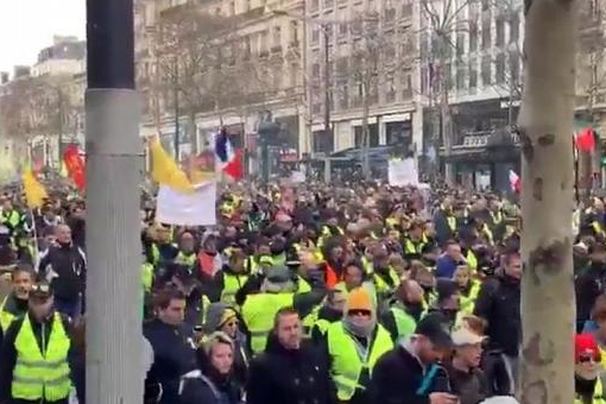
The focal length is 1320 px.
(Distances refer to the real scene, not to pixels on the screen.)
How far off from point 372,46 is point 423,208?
38898 mm

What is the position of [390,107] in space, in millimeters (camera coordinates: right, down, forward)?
(4790, -5180, 72236)

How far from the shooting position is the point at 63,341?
846cm

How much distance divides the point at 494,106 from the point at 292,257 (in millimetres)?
48550

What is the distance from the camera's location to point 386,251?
1364 cm

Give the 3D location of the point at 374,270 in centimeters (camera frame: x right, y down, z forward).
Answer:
(71, 68, 1306)

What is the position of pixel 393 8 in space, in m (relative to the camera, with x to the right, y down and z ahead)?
(4.88, -10.36, 70.70)

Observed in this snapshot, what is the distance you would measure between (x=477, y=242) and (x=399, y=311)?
6.88 metres

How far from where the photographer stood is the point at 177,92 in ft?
226

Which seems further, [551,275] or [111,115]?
[111,115]

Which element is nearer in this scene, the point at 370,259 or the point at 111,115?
the point at 111,115

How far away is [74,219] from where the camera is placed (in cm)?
1723

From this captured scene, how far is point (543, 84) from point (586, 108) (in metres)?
48.6

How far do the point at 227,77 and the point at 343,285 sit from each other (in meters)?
60.0

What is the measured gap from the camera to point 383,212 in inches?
952

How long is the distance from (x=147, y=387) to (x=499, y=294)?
339 cm

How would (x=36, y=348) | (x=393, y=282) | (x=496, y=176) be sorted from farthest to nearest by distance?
(x=496, y=176), (x=393, y=282), (x=36, y=348)

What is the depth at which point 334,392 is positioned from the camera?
7.32 meters

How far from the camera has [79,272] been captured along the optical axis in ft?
45.9

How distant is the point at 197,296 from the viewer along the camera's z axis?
11.6 m

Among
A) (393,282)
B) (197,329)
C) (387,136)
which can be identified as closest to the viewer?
(197,329)

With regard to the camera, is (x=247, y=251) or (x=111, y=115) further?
(x=247, y=251)

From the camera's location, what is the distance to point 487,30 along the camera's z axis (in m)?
61.8
